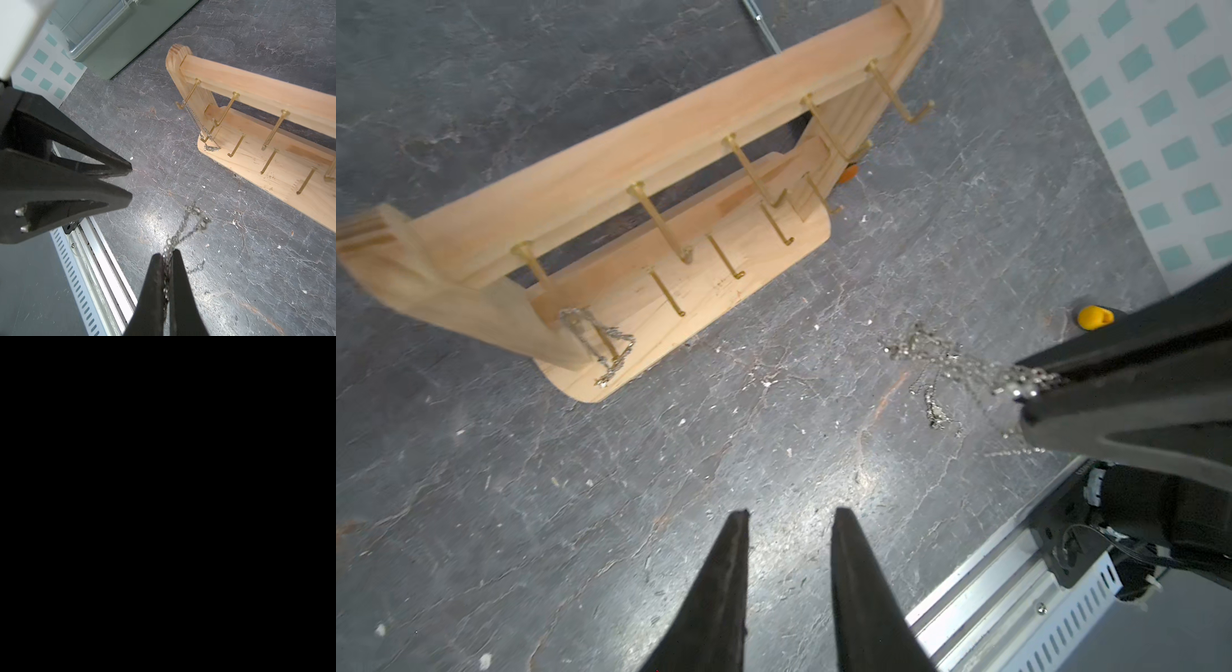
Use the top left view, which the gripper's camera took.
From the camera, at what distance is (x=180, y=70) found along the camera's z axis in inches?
7.31

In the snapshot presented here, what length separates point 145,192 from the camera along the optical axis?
38.1 cm

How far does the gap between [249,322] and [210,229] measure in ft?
0.400

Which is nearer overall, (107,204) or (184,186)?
(107,204)

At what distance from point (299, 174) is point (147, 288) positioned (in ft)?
0.913

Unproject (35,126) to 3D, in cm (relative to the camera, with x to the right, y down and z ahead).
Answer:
(-7.9, -2.3, 10.9)

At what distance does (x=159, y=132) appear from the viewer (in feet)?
1.311

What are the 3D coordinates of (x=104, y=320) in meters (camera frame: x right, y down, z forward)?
(-0.118, 0.265, 0.355)

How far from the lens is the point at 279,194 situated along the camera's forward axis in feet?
0.906

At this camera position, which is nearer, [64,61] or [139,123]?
[139,123]

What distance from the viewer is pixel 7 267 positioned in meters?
0.512

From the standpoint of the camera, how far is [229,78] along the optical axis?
161mm

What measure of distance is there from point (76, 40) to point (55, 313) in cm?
55.3

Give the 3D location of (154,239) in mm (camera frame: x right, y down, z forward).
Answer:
(-25, 122, 351)

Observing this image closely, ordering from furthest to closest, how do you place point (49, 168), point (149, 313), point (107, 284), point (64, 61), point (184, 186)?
point (64, 61) → point (107, 284) → point (184, 186) → point (49, 168) → point (149, 313)

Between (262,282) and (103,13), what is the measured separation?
527mm

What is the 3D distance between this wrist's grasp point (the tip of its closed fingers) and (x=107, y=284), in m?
0.342

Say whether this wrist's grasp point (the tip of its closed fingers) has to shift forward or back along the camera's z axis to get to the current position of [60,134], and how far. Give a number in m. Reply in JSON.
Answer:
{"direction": "forward", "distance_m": 0.018}

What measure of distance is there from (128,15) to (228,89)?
13.17 inches

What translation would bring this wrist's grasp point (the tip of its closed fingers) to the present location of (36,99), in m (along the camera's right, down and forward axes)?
(-0.078, -0.086, 0.014)

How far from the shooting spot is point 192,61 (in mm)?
180

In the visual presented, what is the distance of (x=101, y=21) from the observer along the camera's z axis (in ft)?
1.213

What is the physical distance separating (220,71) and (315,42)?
0.872 feet

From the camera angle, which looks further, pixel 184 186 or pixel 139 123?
pixel 139 123

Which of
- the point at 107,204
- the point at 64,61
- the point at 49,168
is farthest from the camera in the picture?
the point at 64,61

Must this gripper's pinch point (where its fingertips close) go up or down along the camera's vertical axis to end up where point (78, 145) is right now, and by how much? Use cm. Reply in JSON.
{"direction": "up", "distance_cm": 6.2}

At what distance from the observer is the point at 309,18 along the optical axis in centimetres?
31.9
